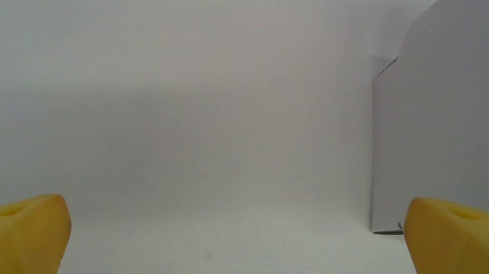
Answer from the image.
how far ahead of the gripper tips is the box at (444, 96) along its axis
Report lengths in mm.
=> Approximately 127 millimeters.
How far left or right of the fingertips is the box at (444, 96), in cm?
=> 13 centimeters right.
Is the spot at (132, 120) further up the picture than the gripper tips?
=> Yes.
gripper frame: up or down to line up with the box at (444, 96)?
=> Down.
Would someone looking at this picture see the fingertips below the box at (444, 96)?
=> Yes.
